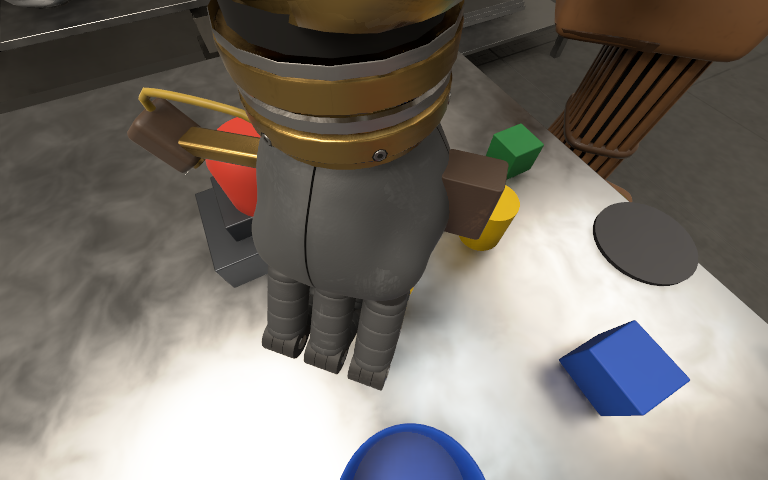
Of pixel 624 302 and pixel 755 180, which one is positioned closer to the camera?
pixel 624 302

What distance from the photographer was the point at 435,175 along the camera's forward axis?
0.099 metres

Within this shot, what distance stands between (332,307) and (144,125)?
0.102m

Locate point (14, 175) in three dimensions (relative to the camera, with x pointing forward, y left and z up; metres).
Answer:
(0.468, 0.558, 0.097)

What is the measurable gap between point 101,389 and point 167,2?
1.250 metres

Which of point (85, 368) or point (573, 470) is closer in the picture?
point (573, 470)

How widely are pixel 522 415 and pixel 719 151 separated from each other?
224.3cm

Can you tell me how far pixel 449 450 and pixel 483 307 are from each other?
0.151m

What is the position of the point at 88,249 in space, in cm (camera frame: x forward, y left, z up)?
(40.4, 38.5, -1.2)

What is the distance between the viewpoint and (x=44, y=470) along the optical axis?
0.943ft

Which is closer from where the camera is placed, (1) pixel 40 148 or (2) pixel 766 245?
(1) pixel 40 148

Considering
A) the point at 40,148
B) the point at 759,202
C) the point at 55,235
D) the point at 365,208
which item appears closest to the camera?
the point at 365,208

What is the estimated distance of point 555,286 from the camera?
0.375 m

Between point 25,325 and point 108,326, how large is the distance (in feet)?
0.315

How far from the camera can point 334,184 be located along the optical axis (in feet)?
0.282

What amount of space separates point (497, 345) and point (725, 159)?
2186 millimetres

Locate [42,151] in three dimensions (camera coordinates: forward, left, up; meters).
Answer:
(0.493, 0.543, 0.141)

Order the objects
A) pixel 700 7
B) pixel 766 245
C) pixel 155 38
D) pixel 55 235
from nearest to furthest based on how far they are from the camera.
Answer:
1. pixel 55 235
2. pixel 700 7
3. pixel 766 245
4. pixel 155 38

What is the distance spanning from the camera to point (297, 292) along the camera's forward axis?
0.455 feet

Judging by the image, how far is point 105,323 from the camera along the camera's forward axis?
0.355 meters

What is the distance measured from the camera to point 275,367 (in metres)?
0.331

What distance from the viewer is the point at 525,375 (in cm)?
32.6

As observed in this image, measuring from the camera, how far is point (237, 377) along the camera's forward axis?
32.6 centimetres
